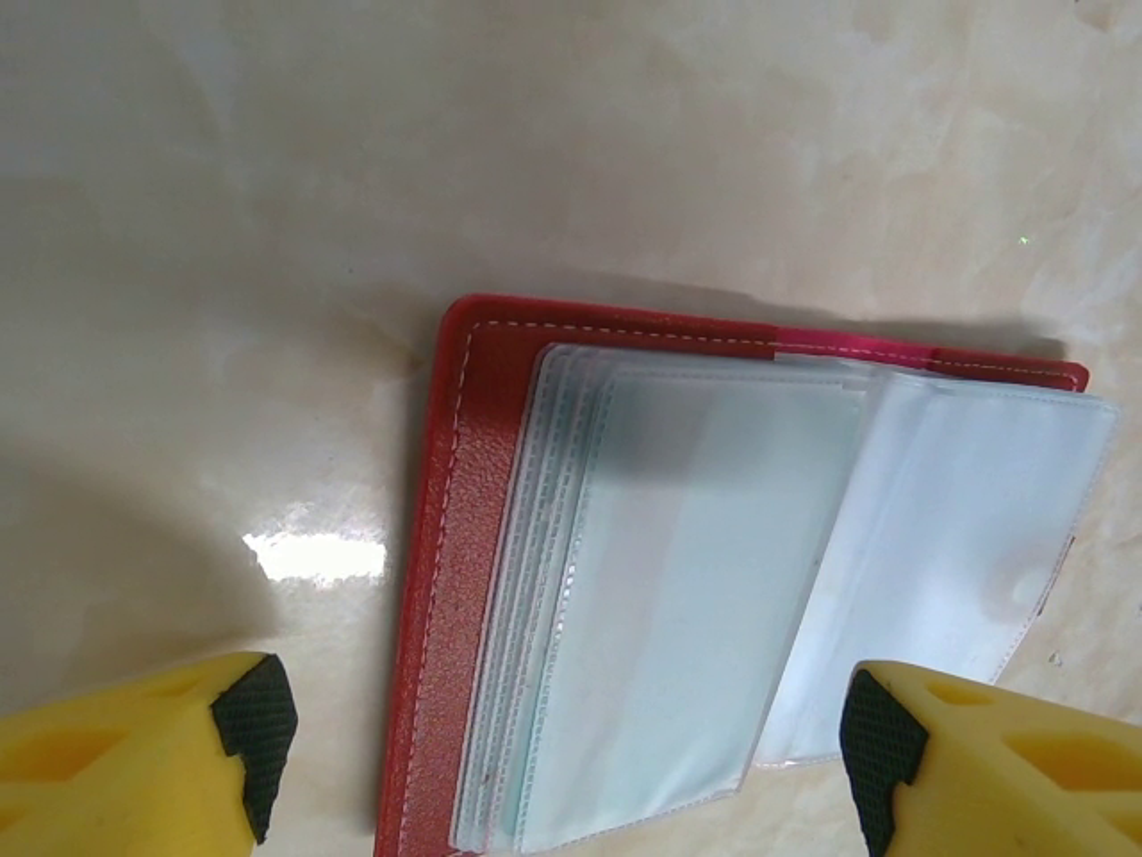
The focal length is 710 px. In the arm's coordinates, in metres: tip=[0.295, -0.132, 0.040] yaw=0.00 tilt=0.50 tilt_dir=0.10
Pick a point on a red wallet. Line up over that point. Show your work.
Red wallet: pixel (446, 534)
Spot straight below the gripper: (511, 617)
Error right in the image ≈ -0.008 m
Error up in the image ≈ 0.015 m
Image right, in the arm's axes = (cos(yaw), sin(yaw)) = (cos(0.00), sin(0.00)) = (1.000, 0.000)
Image up, in the arm's axes = (-sin(yaw), cos(yaw)) = (0.000, 1.000)
Move = error right · image right + error up · image up = -0.008 · (1.000, 0.000) + 0.015 · (0.000, 1.000) = (-0.008, 0.015) m
Goal = tip + move = (0.295, -0.132) + (-0.008, 0.015) = (0.287, -0.117) m
Length of the move = √((-0.008)² + 0.015²) = 0.017 m
Already lined up (within 0.02 m)? 0.017 < 0.02, so yes
